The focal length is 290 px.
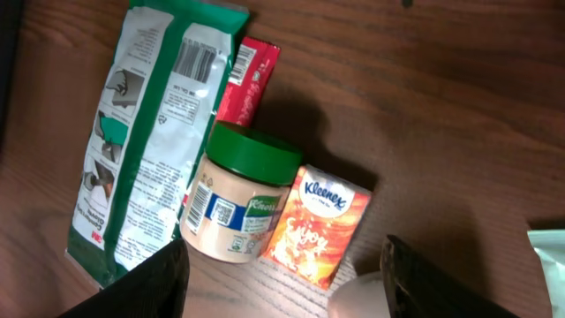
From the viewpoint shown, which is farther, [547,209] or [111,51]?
[111,51]

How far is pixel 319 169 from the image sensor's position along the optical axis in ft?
0.689

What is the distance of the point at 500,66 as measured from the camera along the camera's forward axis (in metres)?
0.181

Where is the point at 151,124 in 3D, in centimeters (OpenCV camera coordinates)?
(-11.6, -3.0, 25.7)

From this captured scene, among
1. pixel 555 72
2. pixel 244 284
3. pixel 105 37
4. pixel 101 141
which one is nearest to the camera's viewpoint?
pixel 555 72

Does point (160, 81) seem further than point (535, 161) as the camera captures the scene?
Yes

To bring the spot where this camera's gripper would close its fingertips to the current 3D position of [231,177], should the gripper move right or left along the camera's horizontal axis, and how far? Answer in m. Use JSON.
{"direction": "left", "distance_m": 0.029}

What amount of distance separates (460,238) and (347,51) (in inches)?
5.99

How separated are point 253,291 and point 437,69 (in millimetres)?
223

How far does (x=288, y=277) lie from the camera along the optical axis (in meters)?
0.233

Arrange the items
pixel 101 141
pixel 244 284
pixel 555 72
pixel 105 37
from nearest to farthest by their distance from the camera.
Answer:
pixel 555 72, pixel 244 284, pixel 101 141, pixel 105 37

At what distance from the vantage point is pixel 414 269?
2.92 inches

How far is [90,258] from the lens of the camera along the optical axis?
0.301 m

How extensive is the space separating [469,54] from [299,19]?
0.123 m

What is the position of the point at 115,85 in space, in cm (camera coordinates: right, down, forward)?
(-15.9, -7.0, 27.5)

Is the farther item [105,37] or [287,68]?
[105,37]

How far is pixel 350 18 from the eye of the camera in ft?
0.698

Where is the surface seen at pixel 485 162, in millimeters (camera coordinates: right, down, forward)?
(133, 3, 184)

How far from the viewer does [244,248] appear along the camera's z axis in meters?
0.185

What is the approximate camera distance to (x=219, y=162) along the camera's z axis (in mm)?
179

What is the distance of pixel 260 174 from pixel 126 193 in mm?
163

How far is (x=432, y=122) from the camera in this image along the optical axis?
0.195m

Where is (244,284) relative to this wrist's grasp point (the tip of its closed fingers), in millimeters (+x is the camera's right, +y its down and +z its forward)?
(-31, 75, 152)

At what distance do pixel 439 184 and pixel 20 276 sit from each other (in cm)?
48.0

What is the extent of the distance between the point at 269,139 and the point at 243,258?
0.084m

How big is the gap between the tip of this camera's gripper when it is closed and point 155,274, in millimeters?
40

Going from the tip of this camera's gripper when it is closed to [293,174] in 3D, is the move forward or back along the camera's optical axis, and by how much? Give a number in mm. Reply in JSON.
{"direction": "forward", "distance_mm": 96}
